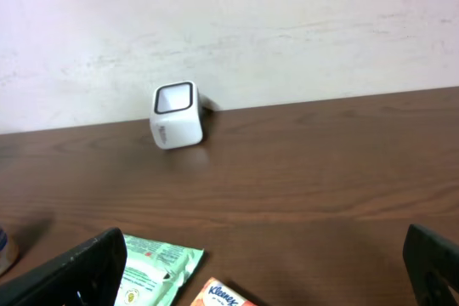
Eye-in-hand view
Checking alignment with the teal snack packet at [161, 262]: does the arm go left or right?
left

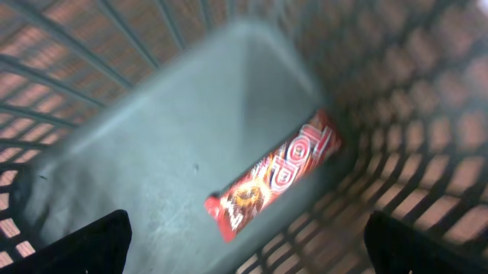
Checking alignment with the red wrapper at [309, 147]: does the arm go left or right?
right

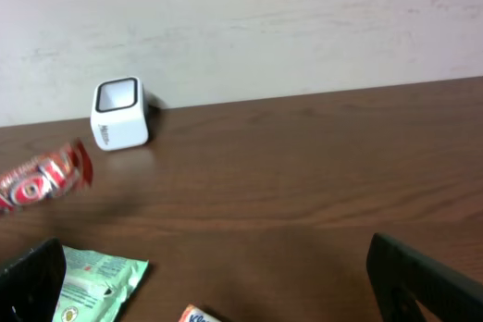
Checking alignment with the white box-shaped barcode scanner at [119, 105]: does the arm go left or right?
left

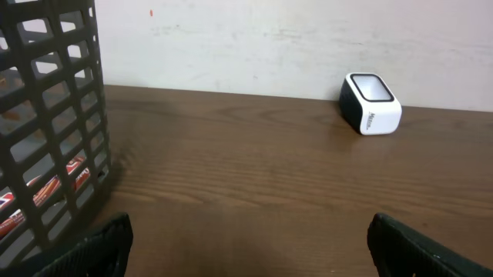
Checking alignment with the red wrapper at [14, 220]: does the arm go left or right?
left

